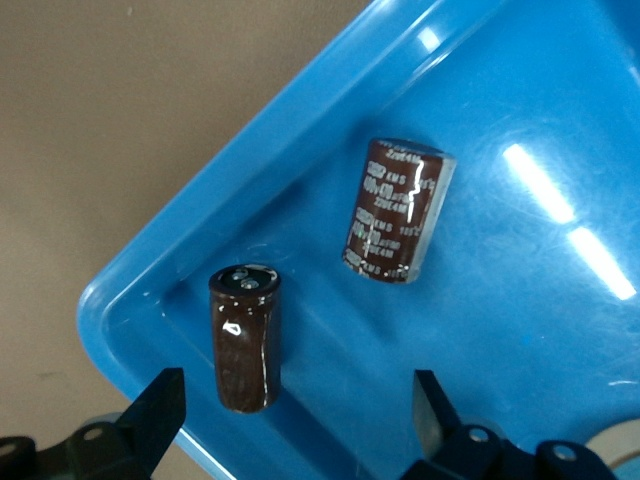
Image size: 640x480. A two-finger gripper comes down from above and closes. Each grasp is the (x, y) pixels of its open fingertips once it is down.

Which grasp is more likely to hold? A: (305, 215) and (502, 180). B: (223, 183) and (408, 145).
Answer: A

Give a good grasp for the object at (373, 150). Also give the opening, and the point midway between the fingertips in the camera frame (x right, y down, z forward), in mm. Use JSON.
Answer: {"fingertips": [[329, 185], [463, 219]], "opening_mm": 52, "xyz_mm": [27, -16, 147]}

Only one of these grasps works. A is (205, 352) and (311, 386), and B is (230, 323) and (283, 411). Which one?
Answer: A

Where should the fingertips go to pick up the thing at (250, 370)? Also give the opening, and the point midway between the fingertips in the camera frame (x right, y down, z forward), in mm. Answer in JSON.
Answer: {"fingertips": [[193, 306], [329, 320]], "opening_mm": 65, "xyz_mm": [-29, 32, 177]}

